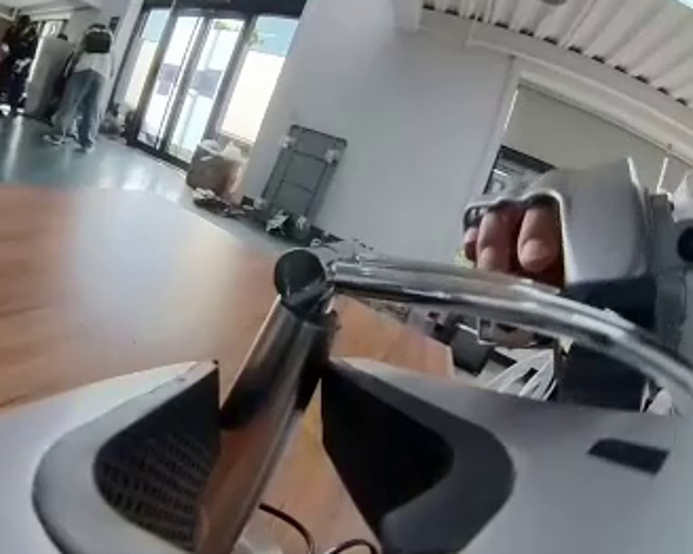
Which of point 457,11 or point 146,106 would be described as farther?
point 146,106

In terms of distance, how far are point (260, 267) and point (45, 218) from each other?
529 millimetres

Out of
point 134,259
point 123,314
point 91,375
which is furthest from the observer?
point 134,259

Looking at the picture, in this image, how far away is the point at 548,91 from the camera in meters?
2.776

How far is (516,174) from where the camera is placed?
3039 mm

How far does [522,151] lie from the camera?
9.778 feet

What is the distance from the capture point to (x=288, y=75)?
10.391ft

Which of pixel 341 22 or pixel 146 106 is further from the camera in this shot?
pixel 146 106

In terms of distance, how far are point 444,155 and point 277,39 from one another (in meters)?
2.741

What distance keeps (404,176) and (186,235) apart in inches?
106.33

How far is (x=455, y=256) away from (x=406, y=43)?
2243mm

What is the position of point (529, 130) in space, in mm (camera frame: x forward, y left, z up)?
(2922, -1913, 1374)

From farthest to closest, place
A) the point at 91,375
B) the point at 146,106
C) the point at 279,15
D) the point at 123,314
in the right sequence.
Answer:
the point at 146,106 > the point at 279,15 > the point at 123,314 > the point at 91,375

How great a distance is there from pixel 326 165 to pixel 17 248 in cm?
309.3

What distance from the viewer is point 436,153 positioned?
3004mm

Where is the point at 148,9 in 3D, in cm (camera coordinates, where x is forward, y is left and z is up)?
(360.9, 330.1, 466.4)

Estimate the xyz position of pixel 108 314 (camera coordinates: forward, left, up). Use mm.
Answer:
(368, 321, -66)

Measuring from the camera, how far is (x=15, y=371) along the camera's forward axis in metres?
0.212

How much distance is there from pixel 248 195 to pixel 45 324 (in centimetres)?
348.7

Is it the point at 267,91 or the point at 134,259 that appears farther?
the point at 267,91

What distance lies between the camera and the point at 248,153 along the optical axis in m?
3.773

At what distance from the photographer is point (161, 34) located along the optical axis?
3.632 m

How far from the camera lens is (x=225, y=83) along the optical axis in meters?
3.671
